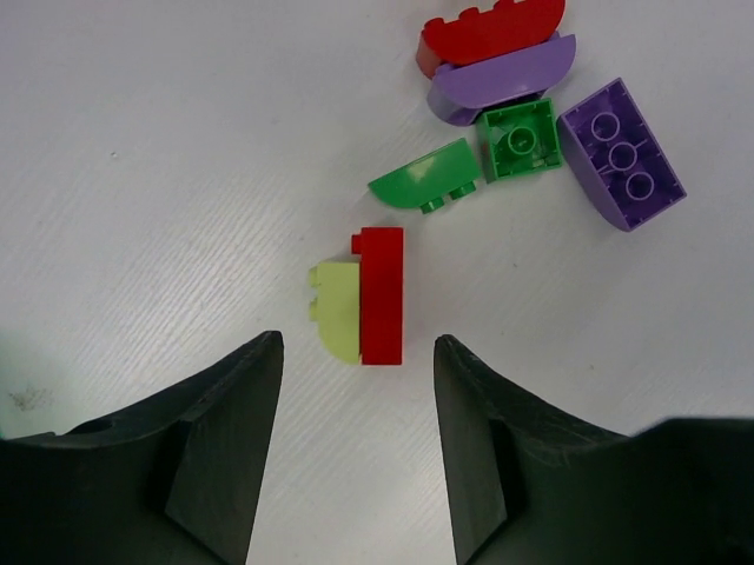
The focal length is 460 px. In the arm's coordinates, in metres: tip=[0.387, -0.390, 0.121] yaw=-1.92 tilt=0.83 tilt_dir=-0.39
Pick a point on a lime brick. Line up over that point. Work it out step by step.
Lime brick: at (338, 312)
Going straight down, the gripper lands at: (355, 320)
Offset right in the image ~ -0.008 m
Offset up in the image ~ 0.004 m
Image right, in the arm's axes = (cos(yaw), sin(yaw)) = (cos(-1.92), sin(-1.92)) = (-0.342, -0.940)
Image up, in the arm's axes = (-sin(yaw), cos(yaw)) = (0.940, -0.342)
Move = offset right * image right + offset up * image up = -0.008 * (-0.342, -0.940) + 0.004 * (0.940, -0.342) = (0.006, 0.006) m
Target = tip + move = (0.387, -0.390) + (0.006, 0.006) = (0.393, -0.384) m
Distance to move = sqrt(0.006**2 + 0.006**2) = 0.008 m
Lined up before moving (within 0.02 m)? 0.008 < 0.02, so yes
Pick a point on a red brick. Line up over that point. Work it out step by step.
Red brick: at (381, 294)
Going straight down, the gripper lands at: (355, 320)
Offset right in the image ~ 0.012 m
Offset up in the image ~ 0.012 m
Image right, in the arm's axes = (cos(yaw), sin(yaw)) = (cos(-1.92), sin(-1.92)) = (-0.342, -0.940)
Image up, in the arm's axes = (-sin(yaw), cos(yaw)) = (0.940, -0.342)
Move = offset right * image right + offset up * image up = 0.012 * (-0.342, -0.940) + 0.012 * (0.940, -0.342) = (0.007, -0.015) m
Target = tip + move = (0.387, -0.390) + (0.007, -0.015) = (0.394, -0.405) m
Distance to move = sqrt(0.007**2 + (-0.015)**2) = 0.017 m
Lined up before moving (within 0.02 m)? 0.017 < 0.02, so yes
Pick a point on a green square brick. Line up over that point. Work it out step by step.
Green square brick: at (523, 139)
Going straight down, the gripper lands at: (355, 320)
Offset right in the image ~ 0.079 m
Offset up in the image ~ 0.085 m
Image right, in the arm's axes = (cos(yaw), sin(yaw)) = (cos(-1.92), sin(-1.92)) = (-0.342, -0.940)
Image up, in the arm's axes = (-sin(yaw), cos(yaw)) = (0.940, -0.342)
Move = offset right * image right + offset up * image up = 0.079 * (-0.342, -0.940) + 0.085 * (0.940, -0.342) = (0.053, -0.103) m
Target = tip + move = (0.387, -0.390) + (0.053, -0.103) = (0.440, -0.493) m
Distance to move = sqrt(0.053**2 + (-0.103)**2) = 0.116 m
Lined up before moving (within 0.02 m)? 0.116 >= 0.02, so no
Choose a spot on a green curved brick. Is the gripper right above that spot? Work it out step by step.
Green curved brick: at (427, 186)
Going straight down, the gripper lands at: (355, 320)
Offset right in the image ~ 0.031 m
Offset up in the image ~ 0.060 m
Image right, in the arm's axes = (cos(yaw), sin(yaw)) = (cos(-1.92), sin(-1.92)) = (-0.342, -0.940)
Image up, in the arm's axes = (-sin(yaw), cos(yaw)) = (0.940, -0.342)
Move = offset right * image right + offset up * image up = 0.031 * (-0.342, -0.940) + 0.060 * (0.940, -0.342) = (0.046, -0.050) m
Target = tip + move = (0.387, -0.390) + (0.046, -0.050) = (0.433, -0.440) m
Distance to move = sqrt(0.046**2 + (-0.050)**2) = 0.068 m
Lined up (within 0.02 m)? 0.068 >= 0.02, so no
